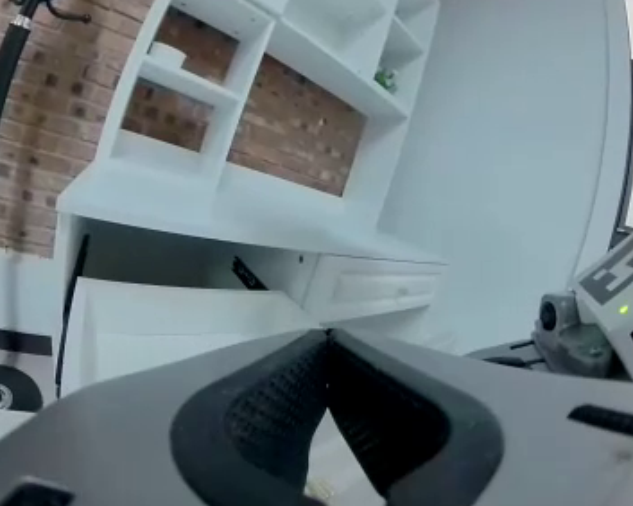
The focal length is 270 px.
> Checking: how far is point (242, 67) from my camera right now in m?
0.649 m.
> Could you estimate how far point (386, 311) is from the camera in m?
0.732 m.
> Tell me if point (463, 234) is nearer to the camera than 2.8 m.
Yes.
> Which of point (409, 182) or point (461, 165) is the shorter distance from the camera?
Point (461, 165).
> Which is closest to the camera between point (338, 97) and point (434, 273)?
Point (434, 273).
